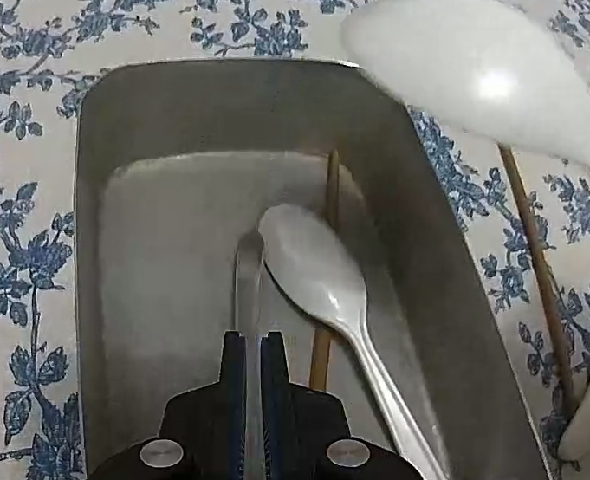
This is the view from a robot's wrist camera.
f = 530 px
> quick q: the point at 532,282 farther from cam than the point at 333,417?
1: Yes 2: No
1
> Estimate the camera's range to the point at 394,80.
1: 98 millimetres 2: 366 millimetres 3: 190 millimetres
1
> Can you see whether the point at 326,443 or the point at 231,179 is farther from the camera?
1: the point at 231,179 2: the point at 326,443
1
